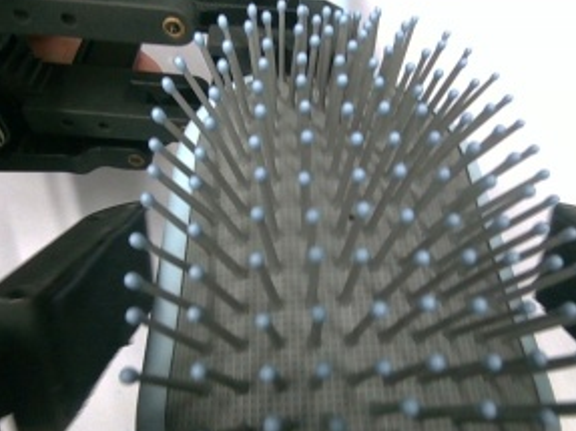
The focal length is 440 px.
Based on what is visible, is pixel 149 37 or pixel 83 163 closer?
pixel 149 37

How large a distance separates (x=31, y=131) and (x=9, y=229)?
0.068 m

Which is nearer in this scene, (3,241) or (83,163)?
(83,163)

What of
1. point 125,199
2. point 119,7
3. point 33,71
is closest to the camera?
point 119,7

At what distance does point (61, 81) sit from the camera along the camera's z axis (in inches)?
5.31

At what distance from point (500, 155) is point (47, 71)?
0.540ft

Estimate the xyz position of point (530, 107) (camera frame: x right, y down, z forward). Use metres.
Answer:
(0.101, -0.045, 0.175)

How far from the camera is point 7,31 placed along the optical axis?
0.112 meters

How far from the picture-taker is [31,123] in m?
0.133

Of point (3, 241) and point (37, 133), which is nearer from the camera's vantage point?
point (37, 133)

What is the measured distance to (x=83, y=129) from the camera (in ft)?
0.443

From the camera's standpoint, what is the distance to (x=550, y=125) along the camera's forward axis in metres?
0.172

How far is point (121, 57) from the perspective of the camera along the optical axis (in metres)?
0.143

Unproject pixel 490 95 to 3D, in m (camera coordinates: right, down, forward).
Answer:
(0.085, -0.050, 0.177)

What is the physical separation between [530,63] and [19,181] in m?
0.223

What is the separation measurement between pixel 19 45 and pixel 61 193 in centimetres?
7.3

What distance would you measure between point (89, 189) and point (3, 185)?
0.126 ft

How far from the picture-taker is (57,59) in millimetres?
137

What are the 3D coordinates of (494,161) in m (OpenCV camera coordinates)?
(0.083, -0.022, 0.171)

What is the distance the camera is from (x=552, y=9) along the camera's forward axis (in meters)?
0.183

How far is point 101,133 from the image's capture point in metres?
0.136

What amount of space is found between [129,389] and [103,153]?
0.090 meters

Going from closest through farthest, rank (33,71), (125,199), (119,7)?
(119,7) → (33,71) → (125,199)
